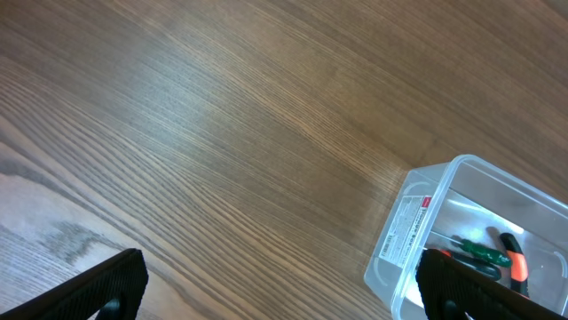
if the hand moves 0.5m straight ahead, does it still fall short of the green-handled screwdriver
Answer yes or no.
No

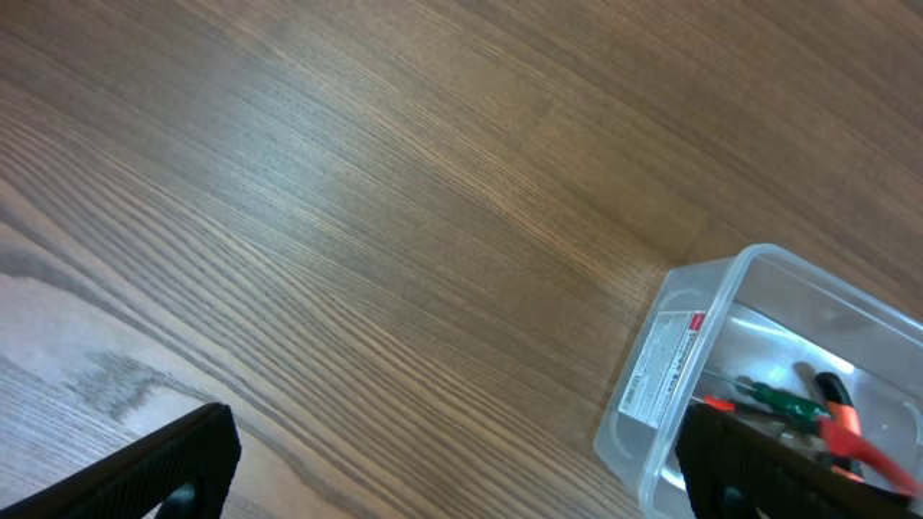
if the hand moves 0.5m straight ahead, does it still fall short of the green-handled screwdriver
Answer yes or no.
No

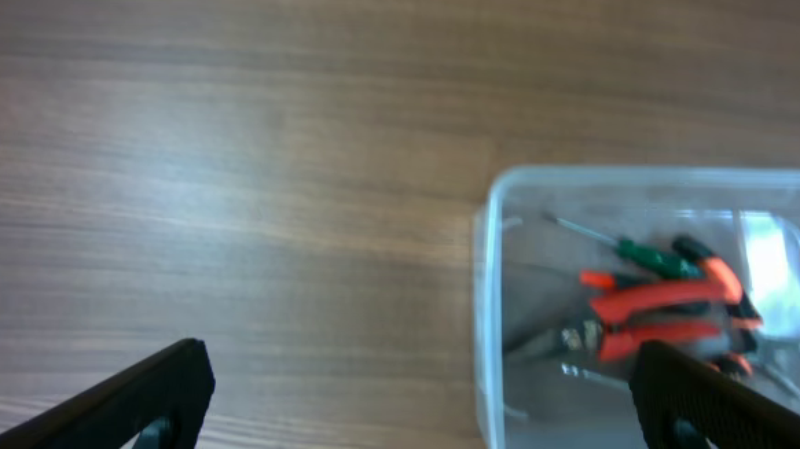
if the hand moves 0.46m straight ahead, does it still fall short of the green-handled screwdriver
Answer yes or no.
No

